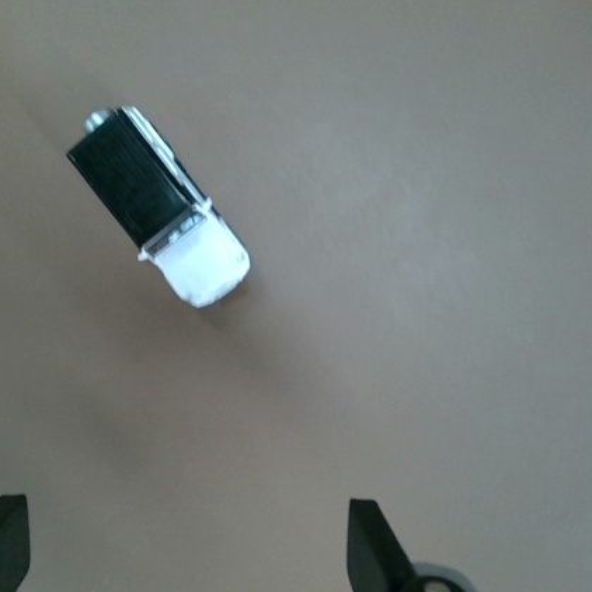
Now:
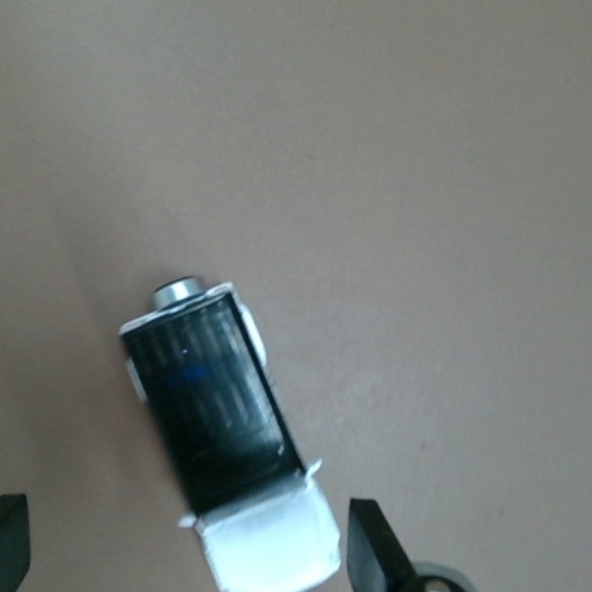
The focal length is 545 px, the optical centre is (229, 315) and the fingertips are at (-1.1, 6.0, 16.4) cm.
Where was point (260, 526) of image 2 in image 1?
[188, 250]
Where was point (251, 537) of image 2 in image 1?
[185, 259]
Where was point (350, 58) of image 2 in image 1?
out of view
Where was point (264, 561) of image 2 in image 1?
[198, 272]
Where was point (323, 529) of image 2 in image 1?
[228, 244]
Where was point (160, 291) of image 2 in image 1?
[89, 124]
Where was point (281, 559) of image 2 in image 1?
[208, 268]
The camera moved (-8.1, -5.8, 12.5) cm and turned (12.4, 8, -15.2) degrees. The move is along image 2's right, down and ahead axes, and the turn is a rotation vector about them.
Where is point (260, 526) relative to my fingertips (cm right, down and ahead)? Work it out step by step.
Same point in image 1: (188, 250)
Lens distortion: small
Corrected for the turn = (188, 250) rotated by (-12.4, -8, 15.2) degrees = (114, 348)
Disparity in y = 348 - 526 = -178 px
Pixels from centre = 348 - 315 = 33 px
Depth = (focal length * move down - pixels from centre * move ahead) / disparity = (545 * (-5.8) - 33 * 12.5) / (-178) = (-3161 - 412.5) / (-178) = -3573.5 / (-178) = 20.1 cm
Right of the camera = (x - centre x) * depth / focal length = (260 - 229) * 20.1 / 545 = 1.1 cm
Down from the camera = (y - centre y) * depth / focal length = (526 - 315) * 20.1 / 545 = 7.8 cm
Offset = (right, down, depth) - fingertips = (1.1, 7.8, 20.1) - (-1.1, 6.0, 16.4) = (2.2, 1.8, 3.7) cm
If I closed now, would that point be between the fingertips? no
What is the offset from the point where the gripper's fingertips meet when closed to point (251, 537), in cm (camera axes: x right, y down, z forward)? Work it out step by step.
Same point in image 1: (185, 259)
Lens distortion: small
Corrected for the turn = (185, 259) rotated by (-12.4, -8, 15.2) degrees = (109, 356)
Disparity in y = 356 - 537 = -181 px
Pixels from centre = 356 - 315 = 41 px
Depth = (focal length * move down - pixels from centre * move ahead) / disparity = (545 * (-5.8) - 41 * 12.5) / (-181) = (-3161 - 512.5) / (-181) = -3673.5 / (-181) = 20.3 cm
Right of the camera = (x - centre x) * depth / focal length = (251 - 229) * 20.3 / 545 = 0.8 cm
Down from the camera = (y - centre y) * depth / focal length = (537 - 315) * 20.3 / 545 = 8.3 cm
Offset = (right, down, depth) - fingertips = (0.8, 8.3, 20.3) - (-1.1, 6.0, 16.4) = (1.9, 2.3, 3.9) cm
If I closed now, would that point be between the fingertips? no
